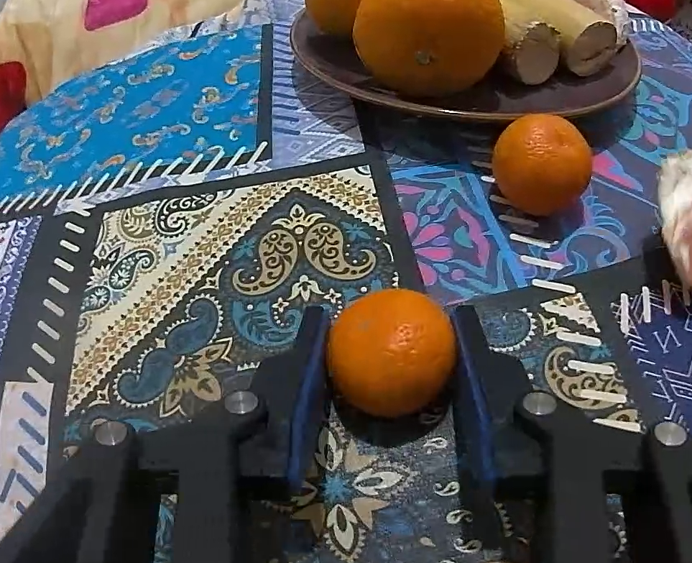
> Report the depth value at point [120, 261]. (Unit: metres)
0.158 m
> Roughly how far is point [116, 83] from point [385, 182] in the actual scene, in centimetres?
19.0 cm
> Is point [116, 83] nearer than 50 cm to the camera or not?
yes
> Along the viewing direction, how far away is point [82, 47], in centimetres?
40.1 cm
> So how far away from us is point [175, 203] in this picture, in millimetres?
171 mm
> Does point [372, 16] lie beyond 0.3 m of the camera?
no
